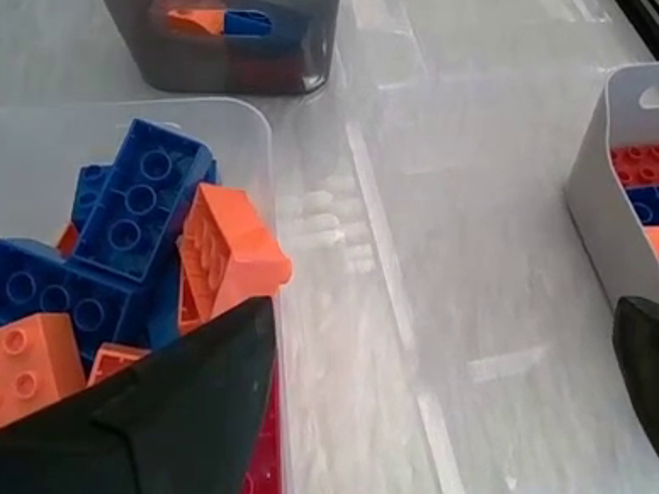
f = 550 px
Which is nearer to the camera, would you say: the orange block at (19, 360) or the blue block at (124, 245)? the orange block
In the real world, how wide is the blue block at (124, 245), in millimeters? 36 millimeters
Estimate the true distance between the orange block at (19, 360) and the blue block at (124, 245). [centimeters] 5.7 centimeters
